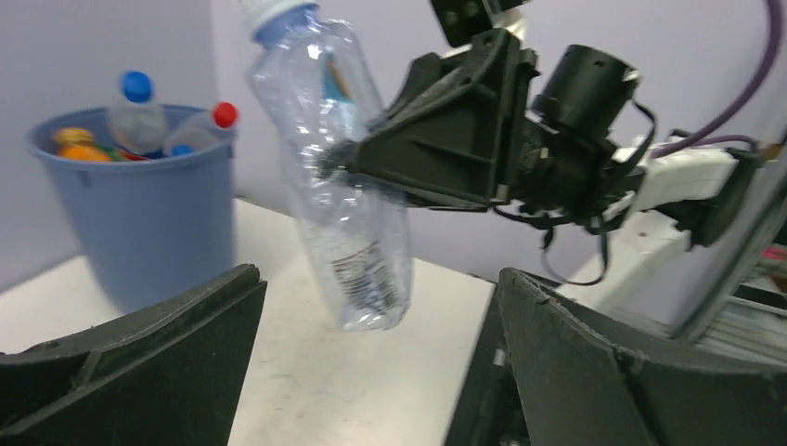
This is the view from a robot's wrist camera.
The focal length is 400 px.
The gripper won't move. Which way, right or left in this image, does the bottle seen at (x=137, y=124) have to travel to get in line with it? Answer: right
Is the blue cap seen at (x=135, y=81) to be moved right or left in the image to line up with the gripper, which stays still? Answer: right
